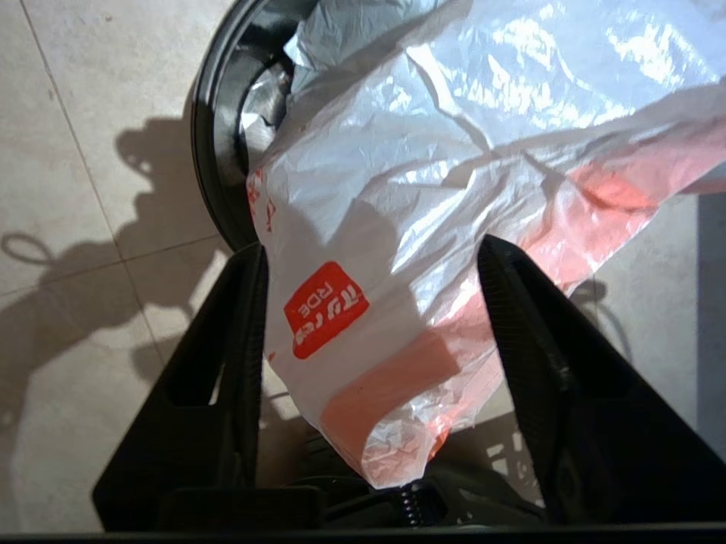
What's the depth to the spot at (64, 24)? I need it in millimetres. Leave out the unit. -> 490
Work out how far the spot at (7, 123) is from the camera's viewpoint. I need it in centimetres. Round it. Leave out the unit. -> 50
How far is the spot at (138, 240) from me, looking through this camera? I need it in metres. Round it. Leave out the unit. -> 0.56
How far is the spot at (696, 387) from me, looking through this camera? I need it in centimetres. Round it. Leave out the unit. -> 80
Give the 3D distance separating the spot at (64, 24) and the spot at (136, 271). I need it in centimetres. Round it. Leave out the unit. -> 27
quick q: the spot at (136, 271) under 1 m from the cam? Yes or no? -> Yes.
